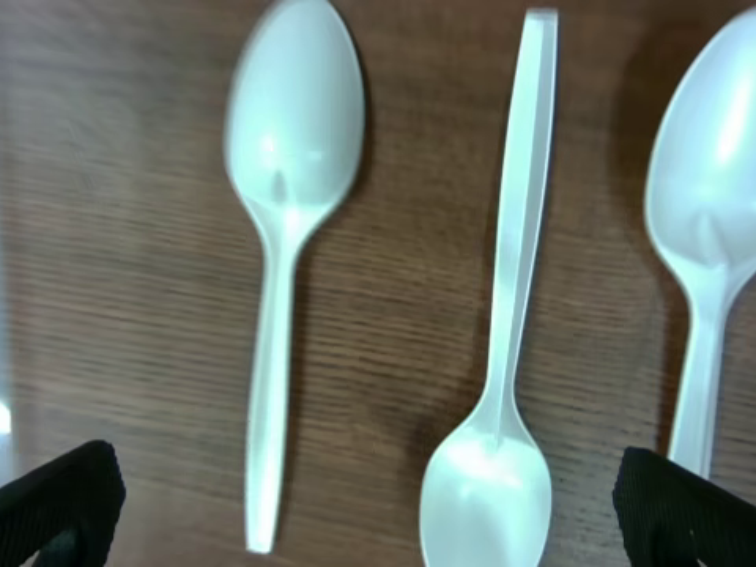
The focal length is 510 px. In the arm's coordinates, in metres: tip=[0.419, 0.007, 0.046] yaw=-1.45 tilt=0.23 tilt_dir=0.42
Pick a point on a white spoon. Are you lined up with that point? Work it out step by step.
White spoon: at (741, 142)
Where the gripper would land: (381, 358)
Gap right in the picture ~ 0.083 m
Gap up in the picture ~ 0.061 m
Picture right, in the arm's axes = (cos(yaw), sin(yaw)) = (cos(-1.45), sin(-1.45)) = (0.121, -0.993)
Picture up, in the arm's axes = (-sin(yaw), cos(yaw)) = (0.993, 0.121)
Move = gap right * picture right + gap up * picture up = 0.083 * (0.121, -0.993) + 0.061 * (0.993, 0.121) = (0.071, -0.075) m
New position = tip + move = (0.419, 0.007) + (0.071, -0.075) = (0.490, -0.068) m
Length of the move = sqrt(0.071**2 + (-0.075)**2) = 0.103 m
Lined up (within 0.02 m)? 0.103 >= 0.02, so no
